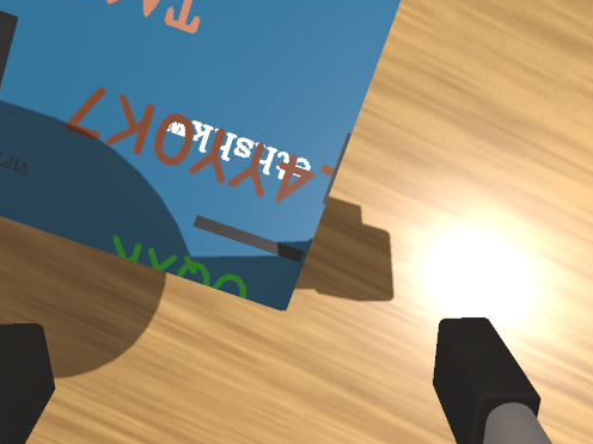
Camera distance of point (x=225, y=399) (cm)?
15.5 centimeters
What is the distance between the camera and point (x=185, y=370) (cm)?
15.3 centimeters
Let me know the depth of point (x=415, y=96). (Unit: cm)
14.1 centimeters
